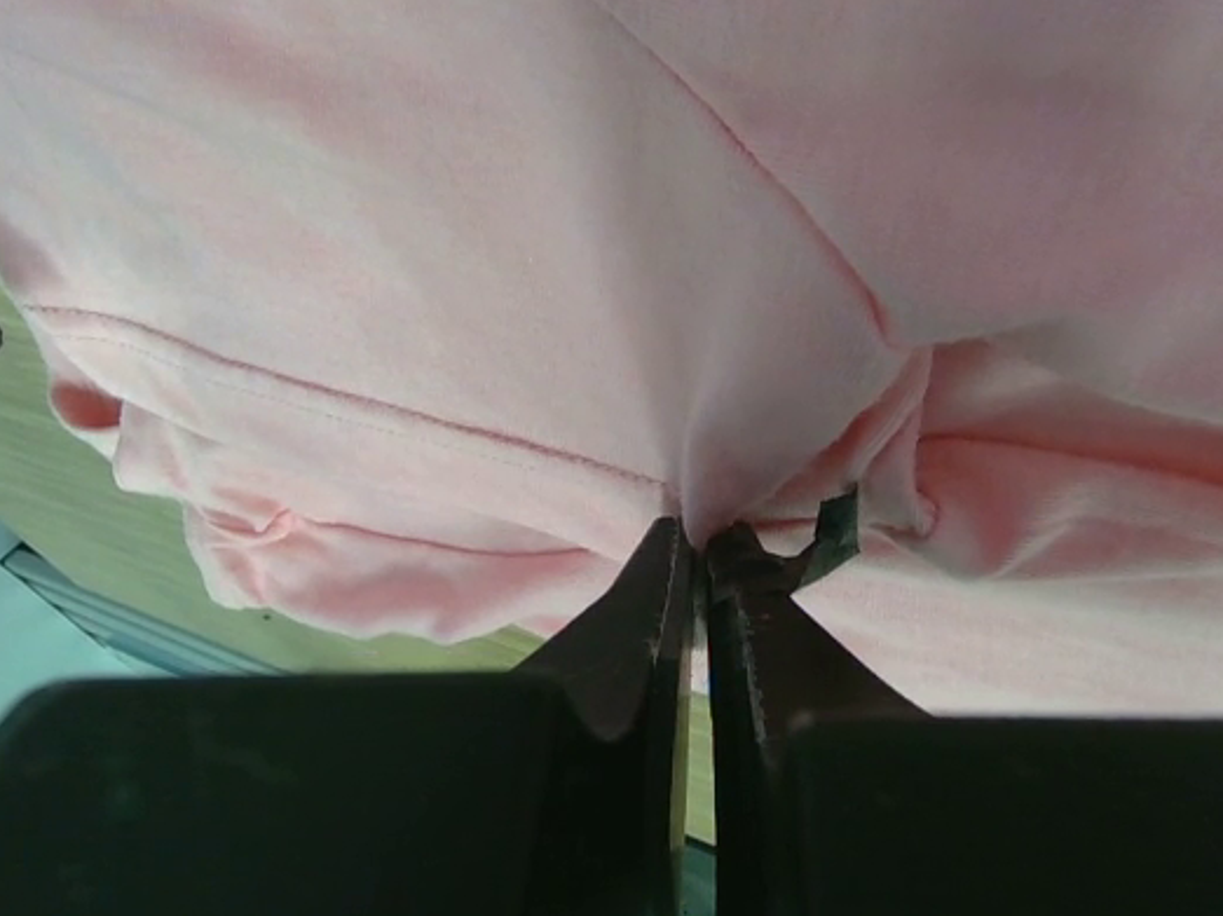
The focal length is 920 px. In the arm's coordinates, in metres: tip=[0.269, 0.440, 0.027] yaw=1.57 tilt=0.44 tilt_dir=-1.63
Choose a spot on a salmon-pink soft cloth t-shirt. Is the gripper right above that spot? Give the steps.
Salmon-pink soft cloth t-shirt: pixel (460, 221)
Going straight down, the gripper lands at: (713, 519)
Error right in the picture ~ -0.038 m
Error up in the picture ~ 0.048 m
Picture right, in the arm's axes = (cos(yaw), sin(yaw)) = (cos(1.57), sin(1.57)) = (0.001, 1.000)
Picture up, in the arm's axes = (-sin(yaw), cos(yaw)) = (-1.000, 0.001)
Move = error right * picture right + error up * picture up = -0.038 * (0.001, 1.000) + 0.048 * (-1.000, 0.001) = (-0.048, -0.038) m
New position = tip + move = (0.269, 0.440) + (-0.048, -0.038) = (0.221, 0.402) m
Distance to move = sqrt((-0.048)**2 + (-0.038)**2) = 0.061 m
Lined up (within 0.02 m)? 0.061 >= 0.02, so no
